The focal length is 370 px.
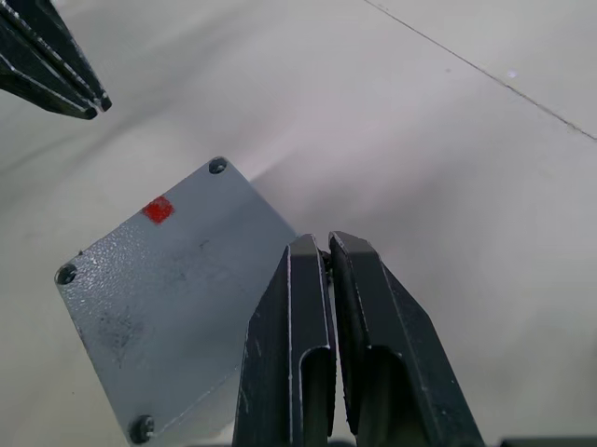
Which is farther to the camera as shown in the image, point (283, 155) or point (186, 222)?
point (283, 155)

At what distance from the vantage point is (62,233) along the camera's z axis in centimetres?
20.2

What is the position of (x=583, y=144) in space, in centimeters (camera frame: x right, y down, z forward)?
(13.7, -3.7, 17.4)

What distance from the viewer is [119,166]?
8.60 inches

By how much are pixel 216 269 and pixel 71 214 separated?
0.449ft

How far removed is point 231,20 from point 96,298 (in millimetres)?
232

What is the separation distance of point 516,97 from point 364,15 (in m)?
0.12

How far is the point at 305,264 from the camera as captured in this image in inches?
3.01

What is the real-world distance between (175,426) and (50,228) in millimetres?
155

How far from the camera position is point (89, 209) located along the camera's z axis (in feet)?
0.68

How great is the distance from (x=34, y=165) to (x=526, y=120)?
11.38 inches

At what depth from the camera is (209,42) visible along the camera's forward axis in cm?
26.2

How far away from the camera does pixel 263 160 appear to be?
0.20 meters

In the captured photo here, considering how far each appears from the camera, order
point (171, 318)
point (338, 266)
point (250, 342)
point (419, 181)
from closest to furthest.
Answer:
1. point (250, 342)
2. point (338, 266)
3. point (171, 318)
4. point (419, 181)

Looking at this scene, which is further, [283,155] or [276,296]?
[283,155]

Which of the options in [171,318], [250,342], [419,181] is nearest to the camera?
[250,342]

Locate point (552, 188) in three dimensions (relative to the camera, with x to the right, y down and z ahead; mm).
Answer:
(116, -15, 166)

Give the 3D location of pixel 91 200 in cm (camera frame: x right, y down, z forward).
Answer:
(-11.9, -1.2, 21.0)

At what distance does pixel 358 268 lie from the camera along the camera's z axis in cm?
7.6

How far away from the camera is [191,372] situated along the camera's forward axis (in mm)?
104

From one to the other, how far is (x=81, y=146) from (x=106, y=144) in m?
0.02

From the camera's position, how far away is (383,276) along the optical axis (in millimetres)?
74

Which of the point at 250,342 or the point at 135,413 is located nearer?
the point at 250,342
